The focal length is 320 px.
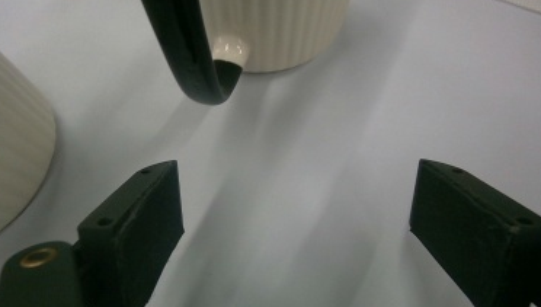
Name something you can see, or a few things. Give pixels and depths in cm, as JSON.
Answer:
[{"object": "ribbed cream mug", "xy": [278, 21], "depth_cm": 11.7}]

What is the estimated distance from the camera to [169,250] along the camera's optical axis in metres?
0.086

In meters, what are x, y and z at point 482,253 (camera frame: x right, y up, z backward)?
(0.047, -0.022, -0.070)

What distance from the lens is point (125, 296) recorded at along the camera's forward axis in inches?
2.50

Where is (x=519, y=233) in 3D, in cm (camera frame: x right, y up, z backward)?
(4.9, -1.6, -6.2)

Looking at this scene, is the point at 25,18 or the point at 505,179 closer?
the point at 505,179

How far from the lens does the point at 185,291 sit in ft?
0.357

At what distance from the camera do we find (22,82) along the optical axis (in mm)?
117

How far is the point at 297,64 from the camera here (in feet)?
0.470

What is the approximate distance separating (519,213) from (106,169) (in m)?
0.135

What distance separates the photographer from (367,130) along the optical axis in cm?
13.9

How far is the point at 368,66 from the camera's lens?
6.11 inches

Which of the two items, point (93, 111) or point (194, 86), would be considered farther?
point (93, 111)

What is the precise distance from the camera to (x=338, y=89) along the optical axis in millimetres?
148

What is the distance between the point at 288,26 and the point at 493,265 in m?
0.099

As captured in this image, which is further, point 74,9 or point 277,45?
point 74,9

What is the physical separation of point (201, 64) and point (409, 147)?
9.5 cm

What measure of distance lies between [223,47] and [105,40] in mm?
79
